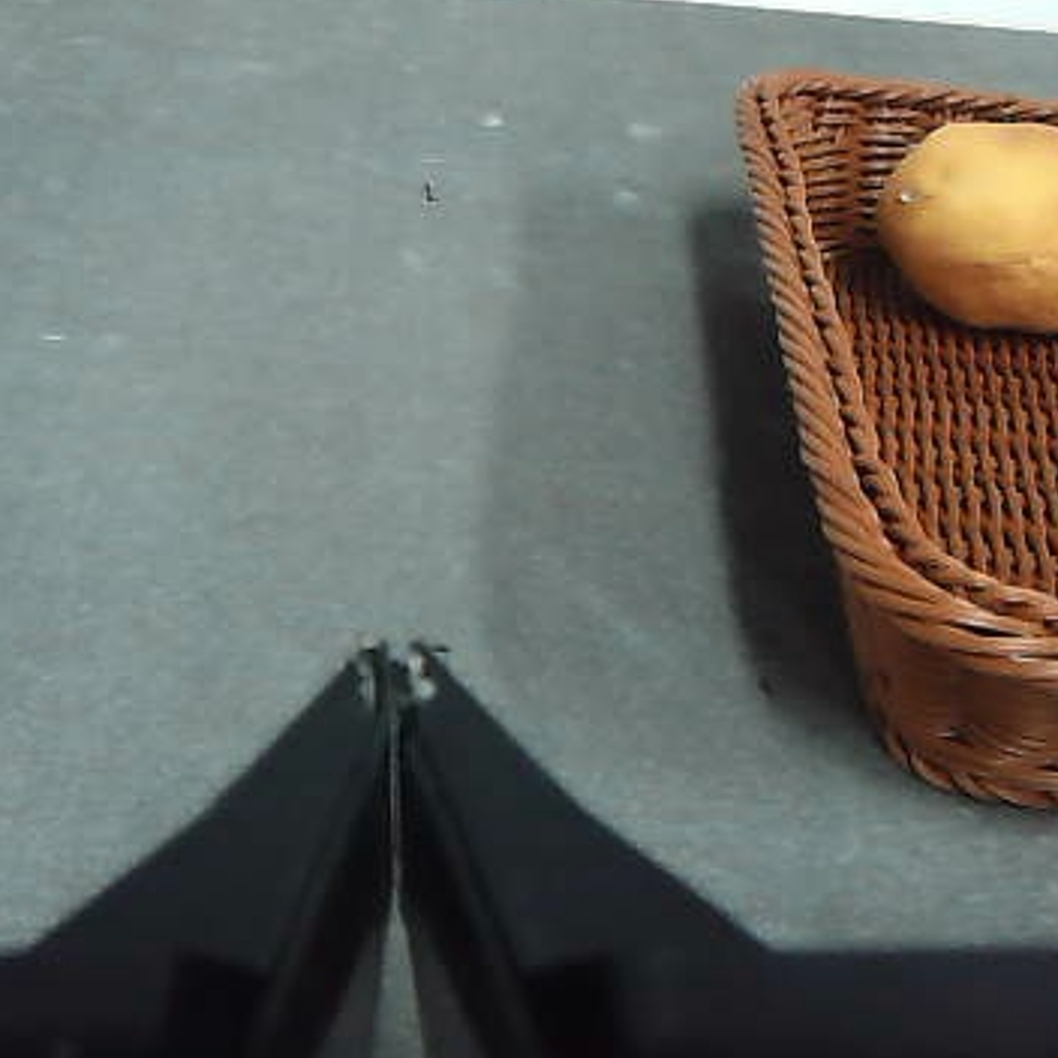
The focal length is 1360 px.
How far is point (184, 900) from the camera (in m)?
0.084
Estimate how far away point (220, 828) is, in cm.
9.3
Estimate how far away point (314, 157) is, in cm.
51.6
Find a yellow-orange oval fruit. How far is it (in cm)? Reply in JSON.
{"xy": [1017, 223], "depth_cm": 38.2}
